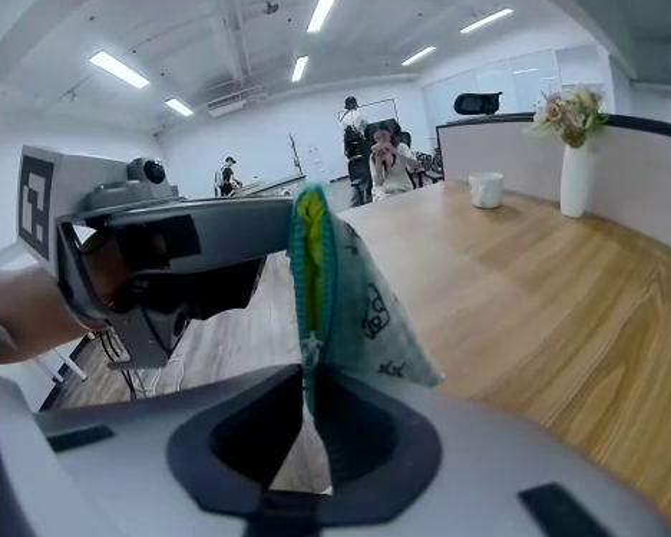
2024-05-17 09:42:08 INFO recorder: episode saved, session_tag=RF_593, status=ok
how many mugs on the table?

Just one

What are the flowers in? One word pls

Vase

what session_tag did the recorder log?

RF_593

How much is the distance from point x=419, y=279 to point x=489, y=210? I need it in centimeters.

38.2 centimeters

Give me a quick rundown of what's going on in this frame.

Two grippers are in view, with a small zippered fabric item held up between them beside a wooden table. The table has a white mug and a vase of flowers on it. Behind it is a bright white office-like room with a few people and strip lights on the ceiling.

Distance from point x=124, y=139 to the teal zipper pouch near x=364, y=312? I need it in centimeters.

587.4 centimeters

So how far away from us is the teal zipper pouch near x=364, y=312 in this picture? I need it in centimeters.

10.8 centimeters

